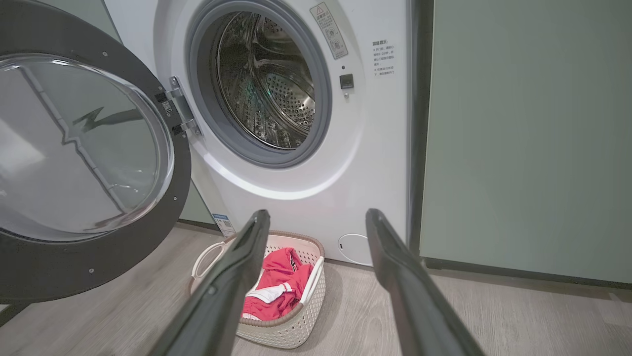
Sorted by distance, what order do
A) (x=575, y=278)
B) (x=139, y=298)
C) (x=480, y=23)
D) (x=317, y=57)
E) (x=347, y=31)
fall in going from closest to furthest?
1. (x=480, y=23)
2. (x=347, y=31)
3. (x=317, y=57)
4. (x=575, y=278)
5. (x=139, y=298)

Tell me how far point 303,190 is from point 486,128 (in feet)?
1.290

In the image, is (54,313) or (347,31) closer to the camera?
(347,31)

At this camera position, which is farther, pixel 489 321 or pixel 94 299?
pixel 94 299

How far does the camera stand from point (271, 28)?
48.7cm

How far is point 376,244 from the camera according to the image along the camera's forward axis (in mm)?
91

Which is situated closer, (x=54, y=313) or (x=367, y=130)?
(x=367, y=130)

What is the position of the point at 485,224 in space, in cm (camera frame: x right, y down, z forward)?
(34.0, 5.3, 48.5)

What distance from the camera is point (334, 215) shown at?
1.986ft

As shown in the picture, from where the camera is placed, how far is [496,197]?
1.457 feet

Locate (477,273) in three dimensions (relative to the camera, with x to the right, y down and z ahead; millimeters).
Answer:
(425, 197, 633)

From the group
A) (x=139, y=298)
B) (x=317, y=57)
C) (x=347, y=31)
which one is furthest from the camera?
(x=139, y=298)

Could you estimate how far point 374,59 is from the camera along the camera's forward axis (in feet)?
1.230

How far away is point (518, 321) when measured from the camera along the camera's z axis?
51.4 cm

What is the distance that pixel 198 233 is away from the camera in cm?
103.8

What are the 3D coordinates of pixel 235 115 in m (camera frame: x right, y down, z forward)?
(-0.206, -0.208, 0.606)

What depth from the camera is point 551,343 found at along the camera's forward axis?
0.465 m

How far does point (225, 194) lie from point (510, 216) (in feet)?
2.308

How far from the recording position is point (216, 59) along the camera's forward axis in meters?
0.552

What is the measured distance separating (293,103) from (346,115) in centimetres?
14.7

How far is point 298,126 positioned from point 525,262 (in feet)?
1.873

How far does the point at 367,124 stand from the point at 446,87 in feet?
0.440

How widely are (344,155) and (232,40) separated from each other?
354mm
